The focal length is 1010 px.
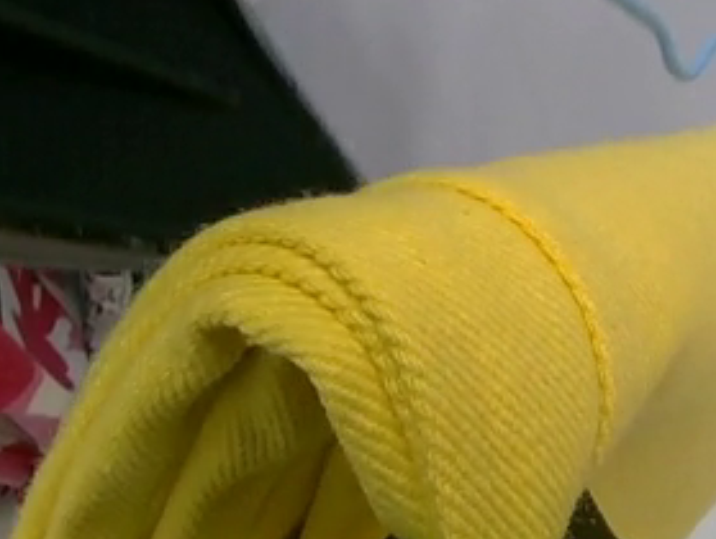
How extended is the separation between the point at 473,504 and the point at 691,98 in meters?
0.533

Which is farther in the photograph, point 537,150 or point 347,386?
point 537,150

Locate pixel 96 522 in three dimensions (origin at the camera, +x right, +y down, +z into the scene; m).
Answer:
(-0.031, 0.030, 0.124)

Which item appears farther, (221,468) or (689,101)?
(689,101)

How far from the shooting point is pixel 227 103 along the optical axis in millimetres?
145

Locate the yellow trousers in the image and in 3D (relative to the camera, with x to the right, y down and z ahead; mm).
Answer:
(483,350), at (12, 8, 97)

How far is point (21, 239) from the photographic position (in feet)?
0.408

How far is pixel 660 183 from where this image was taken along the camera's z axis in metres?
0.151

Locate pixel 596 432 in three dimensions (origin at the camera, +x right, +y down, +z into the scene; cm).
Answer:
(2.6, 1.8, 10.7)

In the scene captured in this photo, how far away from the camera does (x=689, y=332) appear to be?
14.2cm

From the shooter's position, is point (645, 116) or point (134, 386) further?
point (645, 116)

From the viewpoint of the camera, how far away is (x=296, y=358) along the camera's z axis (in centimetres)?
9.4

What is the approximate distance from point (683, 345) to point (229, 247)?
72 mm

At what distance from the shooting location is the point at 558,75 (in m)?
0.614

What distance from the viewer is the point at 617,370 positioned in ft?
0.360

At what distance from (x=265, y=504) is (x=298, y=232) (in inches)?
1.99

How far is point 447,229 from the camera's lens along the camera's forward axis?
0.105 m
